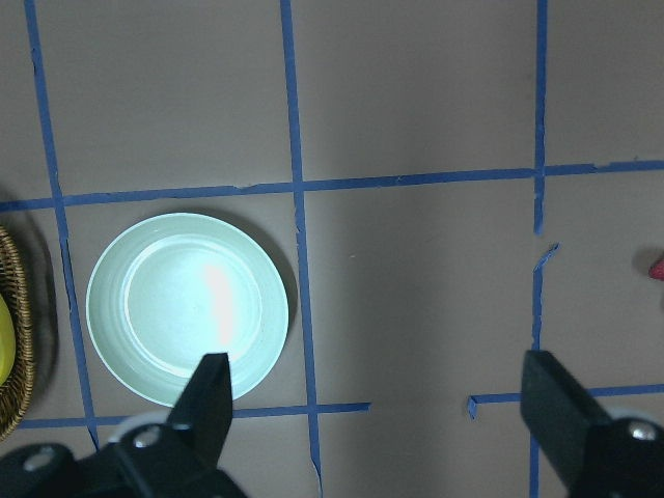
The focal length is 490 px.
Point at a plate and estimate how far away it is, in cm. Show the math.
Location: (183, 287)
Opposite edges: (88, 317), (286, 298)
Span in pixels = √((286 − 88)² + (317 − 298)²) = 199 px
Real span ≈ 19.7 cm
Depth = focal length × real span / span in pixels = 490 × 19.7 / 199 = 48.5 cm
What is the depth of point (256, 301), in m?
0.494
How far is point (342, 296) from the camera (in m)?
0.499
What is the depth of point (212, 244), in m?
0.481
